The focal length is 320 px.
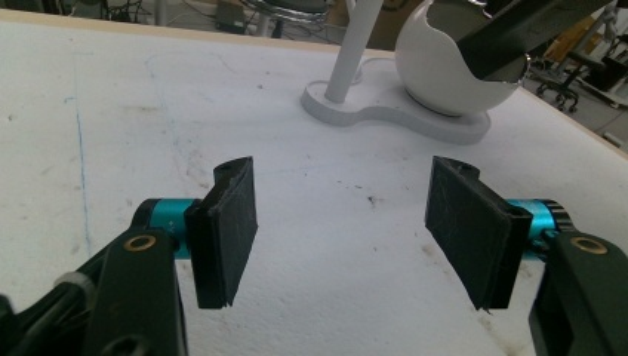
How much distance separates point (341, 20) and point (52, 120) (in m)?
2.882

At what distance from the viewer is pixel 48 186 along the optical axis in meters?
0.167

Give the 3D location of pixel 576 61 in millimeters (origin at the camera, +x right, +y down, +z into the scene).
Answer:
(2382, -1057, 2894)

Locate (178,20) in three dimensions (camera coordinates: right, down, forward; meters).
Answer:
(-0.811, -0.943, 1.907)

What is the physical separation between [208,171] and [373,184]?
0.401 feet

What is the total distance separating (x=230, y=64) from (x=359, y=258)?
0.235 m

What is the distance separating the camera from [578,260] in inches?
2.46

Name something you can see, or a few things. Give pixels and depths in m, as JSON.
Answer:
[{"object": "cup", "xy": [433, 70], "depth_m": 0.313}]

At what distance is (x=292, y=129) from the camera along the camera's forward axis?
270mm

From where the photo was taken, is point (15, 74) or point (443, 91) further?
point (443, 91)

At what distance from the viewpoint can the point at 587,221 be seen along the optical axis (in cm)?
30.5

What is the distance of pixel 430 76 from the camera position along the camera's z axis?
318 millimetres

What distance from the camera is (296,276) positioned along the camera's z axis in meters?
0.171

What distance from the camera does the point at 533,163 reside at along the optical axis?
1.198 feet

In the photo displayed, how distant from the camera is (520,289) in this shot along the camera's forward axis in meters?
0.213

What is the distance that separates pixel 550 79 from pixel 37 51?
157.38 inches

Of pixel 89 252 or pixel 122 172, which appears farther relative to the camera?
pixel 122 172

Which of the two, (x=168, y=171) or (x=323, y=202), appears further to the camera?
(x=323, y=202)
